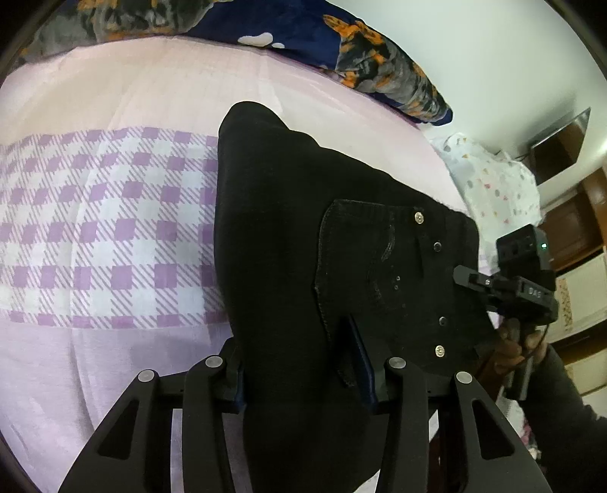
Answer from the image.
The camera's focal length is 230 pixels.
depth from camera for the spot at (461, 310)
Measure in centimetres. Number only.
16.5
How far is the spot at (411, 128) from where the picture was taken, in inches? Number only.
18.0
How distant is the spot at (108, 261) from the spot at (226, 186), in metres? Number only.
0.076
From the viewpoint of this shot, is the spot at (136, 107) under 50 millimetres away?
No.
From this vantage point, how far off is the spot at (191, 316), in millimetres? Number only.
108
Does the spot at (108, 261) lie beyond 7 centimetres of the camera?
Yes.
